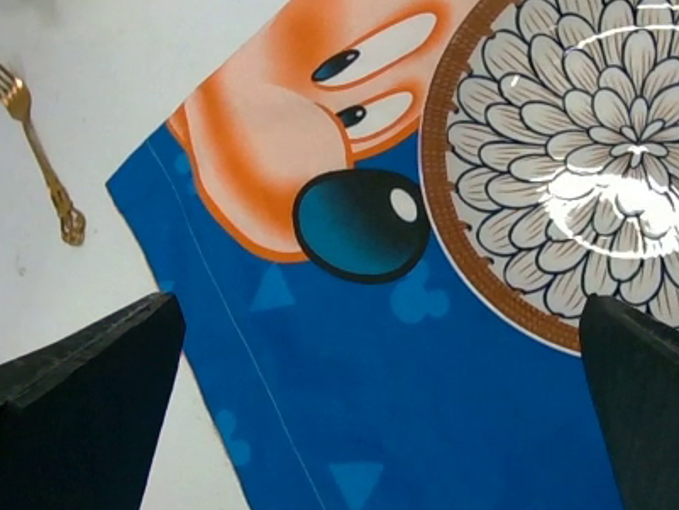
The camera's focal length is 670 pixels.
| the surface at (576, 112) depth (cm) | 32.4 |
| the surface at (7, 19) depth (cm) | 59.2 |
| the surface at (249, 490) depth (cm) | 40.7 |
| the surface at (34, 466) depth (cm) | 9.3 |
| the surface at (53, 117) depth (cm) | 54.3 |
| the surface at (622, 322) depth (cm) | 12.0 |
